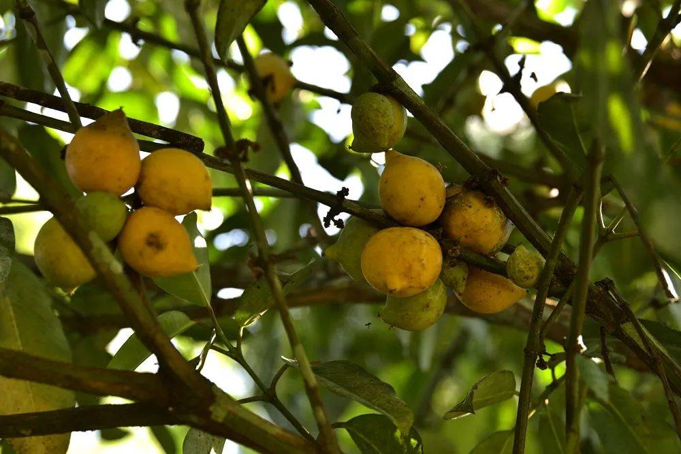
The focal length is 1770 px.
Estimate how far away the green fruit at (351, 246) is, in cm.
86.3
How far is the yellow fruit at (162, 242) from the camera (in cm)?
77.6
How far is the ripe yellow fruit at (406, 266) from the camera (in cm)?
82.4
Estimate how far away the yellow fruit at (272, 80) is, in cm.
128.9
